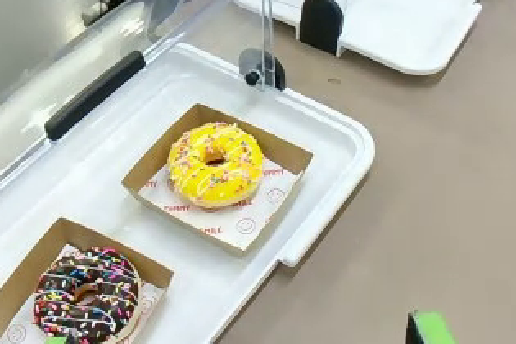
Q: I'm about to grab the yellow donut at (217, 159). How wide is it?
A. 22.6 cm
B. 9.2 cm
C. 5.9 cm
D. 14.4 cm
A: B
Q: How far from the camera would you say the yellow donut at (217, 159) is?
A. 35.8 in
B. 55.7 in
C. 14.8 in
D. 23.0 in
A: D
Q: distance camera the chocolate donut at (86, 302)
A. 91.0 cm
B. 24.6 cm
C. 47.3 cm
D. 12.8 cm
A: C
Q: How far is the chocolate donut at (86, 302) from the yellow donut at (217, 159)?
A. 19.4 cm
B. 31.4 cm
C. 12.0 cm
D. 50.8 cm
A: A
